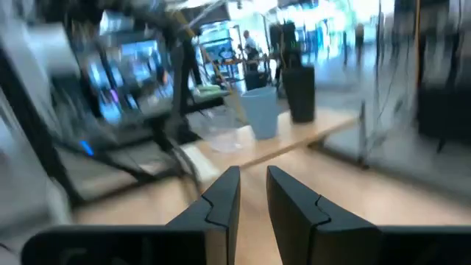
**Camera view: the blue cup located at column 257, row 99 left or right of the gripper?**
Right.

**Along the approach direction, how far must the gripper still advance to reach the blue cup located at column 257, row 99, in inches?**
Approximately 15.9 in.

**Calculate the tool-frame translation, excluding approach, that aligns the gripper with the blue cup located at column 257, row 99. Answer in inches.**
Right 1.5 in / down 2.1 in.

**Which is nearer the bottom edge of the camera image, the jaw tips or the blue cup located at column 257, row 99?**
The jaw tips.

